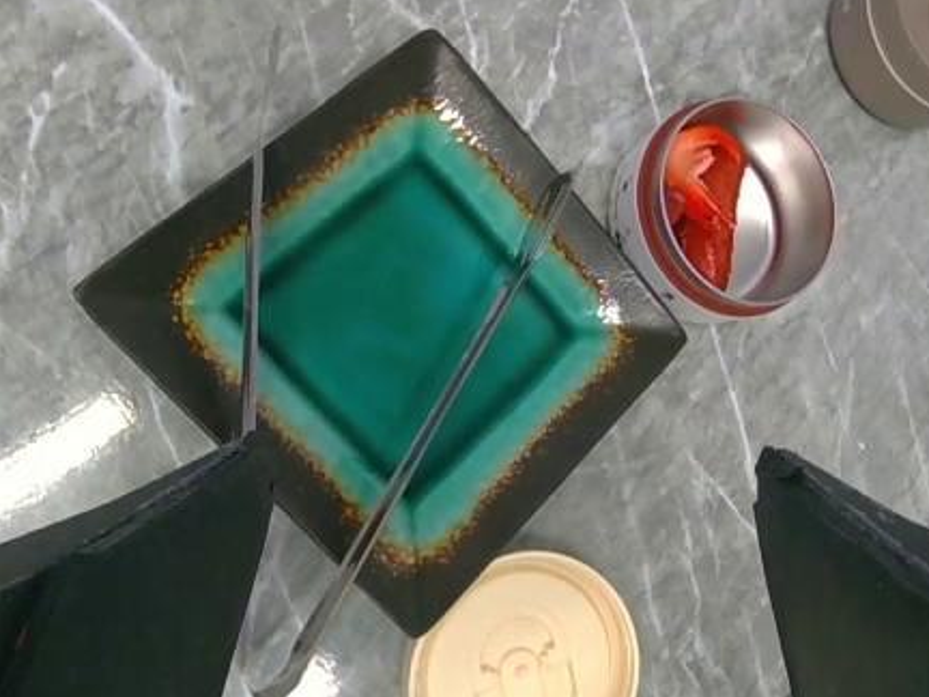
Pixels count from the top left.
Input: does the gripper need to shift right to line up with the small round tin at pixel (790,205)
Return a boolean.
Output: true
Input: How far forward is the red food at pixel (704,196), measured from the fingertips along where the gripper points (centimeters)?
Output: 26.8 centimeters
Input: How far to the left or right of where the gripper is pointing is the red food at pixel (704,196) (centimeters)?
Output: 8.6 centimeters right
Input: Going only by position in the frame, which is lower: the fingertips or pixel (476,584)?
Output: pixel (476,584)
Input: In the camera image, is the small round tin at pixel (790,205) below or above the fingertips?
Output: above
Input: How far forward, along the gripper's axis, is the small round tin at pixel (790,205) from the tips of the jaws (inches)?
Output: 11.5 inches
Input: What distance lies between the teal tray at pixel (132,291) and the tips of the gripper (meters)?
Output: 0.258 meters
